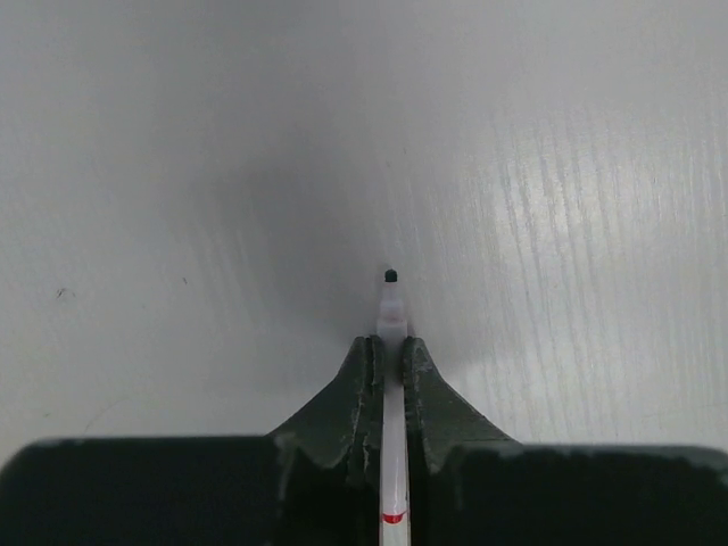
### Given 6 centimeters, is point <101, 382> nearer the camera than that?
No.

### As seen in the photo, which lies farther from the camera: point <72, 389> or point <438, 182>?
Point <72, 389>.

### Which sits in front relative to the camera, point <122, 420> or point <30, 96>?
Point <30, 96>.

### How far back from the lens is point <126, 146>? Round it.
Around 14 centimeters.

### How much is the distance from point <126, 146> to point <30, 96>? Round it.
Around 3 centimeters.

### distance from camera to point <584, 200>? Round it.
Around 13 centimeters.

